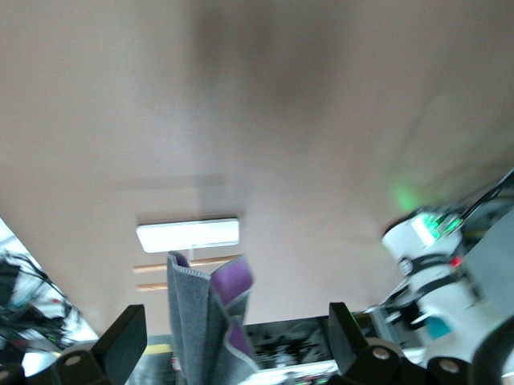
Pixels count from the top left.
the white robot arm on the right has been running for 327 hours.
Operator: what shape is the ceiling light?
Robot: a long rectangle
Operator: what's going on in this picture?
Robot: a camera on a gripper looks up at a pale ceiling, with a grey and purple cloth in front of it, a lit ceiling lamp, and a white robot arm off to the right.
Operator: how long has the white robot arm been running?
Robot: 327 hours
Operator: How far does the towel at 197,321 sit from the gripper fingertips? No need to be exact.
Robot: 6 cm
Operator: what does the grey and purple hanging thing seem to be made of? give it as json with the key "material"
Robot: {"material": "fabric"}
